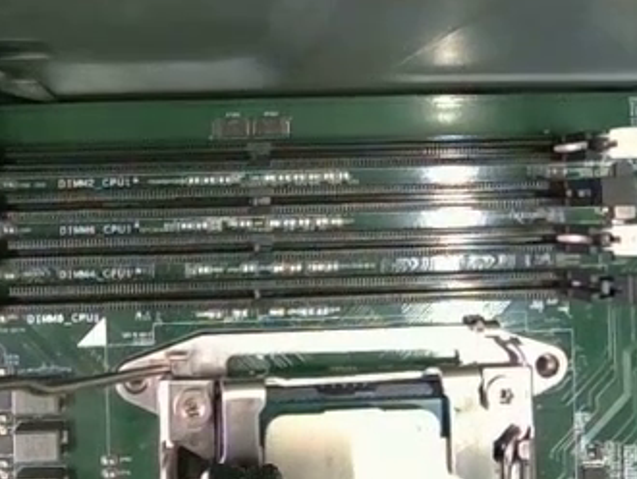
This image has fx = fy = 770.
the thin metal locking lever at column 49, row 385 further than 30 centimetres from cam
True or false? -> False
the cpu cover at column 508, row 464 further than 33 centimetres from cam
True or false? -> False
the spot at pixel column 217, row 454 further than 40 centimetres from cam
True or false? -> False
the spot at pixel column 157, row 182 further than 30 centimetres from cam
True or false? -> False
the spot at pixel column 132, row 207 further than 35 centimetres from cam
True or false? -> False
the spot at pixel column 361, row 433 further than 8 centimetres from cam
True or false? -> True
